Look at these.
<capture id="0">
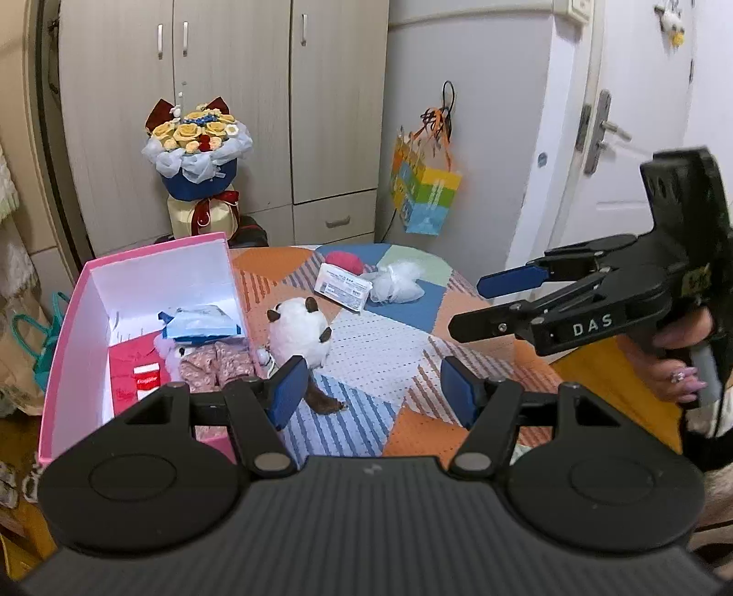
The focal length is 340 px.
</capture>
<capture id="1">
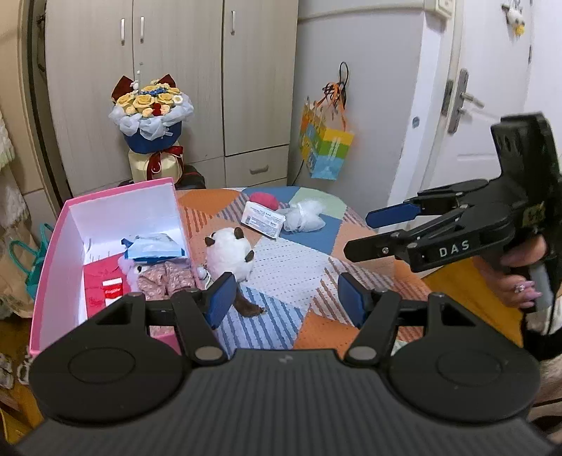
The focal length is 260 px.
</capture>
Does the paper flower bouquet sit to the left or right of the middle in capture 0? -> left
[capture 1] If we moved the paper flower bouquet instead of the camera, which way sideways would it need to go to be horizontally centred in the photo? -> right
